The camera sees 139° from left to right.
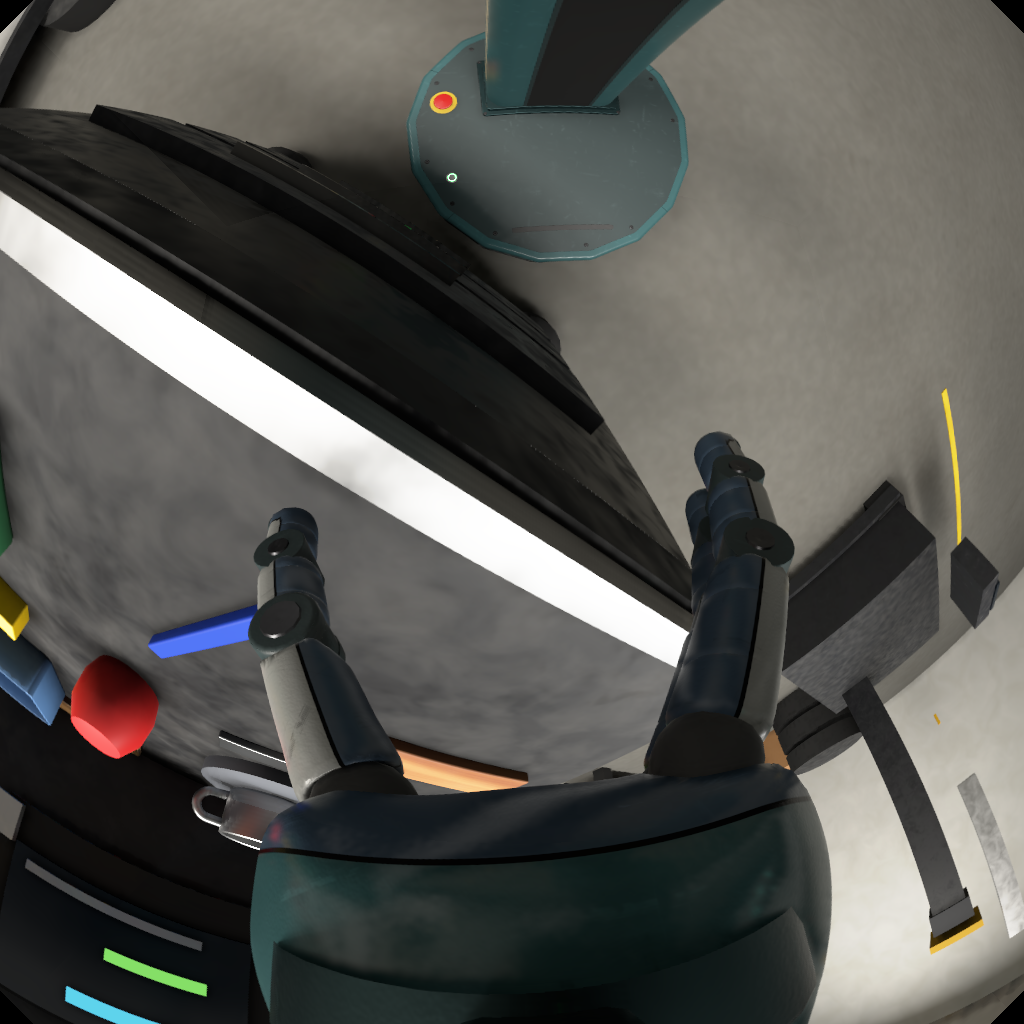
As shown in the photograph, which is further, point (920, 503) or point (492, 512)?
point (920, 503)

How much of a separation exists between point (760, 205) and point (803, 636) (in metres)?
1.539

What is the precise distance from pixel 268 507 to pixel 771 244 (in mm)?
1284

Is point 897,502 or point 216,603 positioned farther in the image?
point 897,502

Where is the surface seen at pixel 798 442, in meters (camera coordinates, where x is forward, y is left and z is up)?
(1.202, -0.980, 0.238)

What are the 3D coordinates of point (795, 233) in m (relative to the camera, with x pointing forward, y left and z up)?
(0.808, -0.791, 0.777)

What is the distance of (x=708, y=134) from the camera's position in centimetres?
67.0

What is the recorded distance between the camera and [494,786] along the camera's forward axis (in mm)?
296

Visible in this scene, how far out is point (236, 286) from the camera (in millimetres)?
101

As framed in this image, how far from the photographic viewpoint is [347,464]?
0.375 ft

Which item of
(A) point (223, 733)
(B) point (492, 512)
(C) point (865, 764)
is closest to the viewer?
(B) point (492, 512)

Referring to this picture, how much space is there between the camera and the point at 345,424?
107mm

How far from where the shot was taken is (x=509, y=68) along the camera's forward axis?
33.8cm

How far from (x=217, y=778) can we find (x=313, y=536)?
0.412 meters

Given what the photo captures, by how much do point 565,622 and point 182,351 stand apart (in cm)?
18.2

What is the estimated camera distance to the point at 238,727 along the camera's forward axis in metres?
0.254

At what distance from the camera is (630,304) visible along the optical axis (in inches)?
37.40

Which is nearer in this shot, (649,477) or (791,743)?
(649,477)

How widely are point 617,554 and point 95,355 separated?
227 mm

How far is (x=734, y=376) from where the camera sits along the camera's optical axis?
42.03 inches

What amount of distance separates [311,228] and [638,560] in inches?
14.43

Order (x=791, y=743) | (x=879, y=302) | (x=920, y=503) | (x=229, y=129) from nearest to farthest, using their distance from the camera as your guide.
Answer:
(x=229, y=129)
(x=879, y=302)
(x=920, y=503)
(x=791, y=743)

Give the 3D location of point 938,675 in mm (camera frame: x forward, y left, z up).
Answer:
(2758, -4833, -1853)
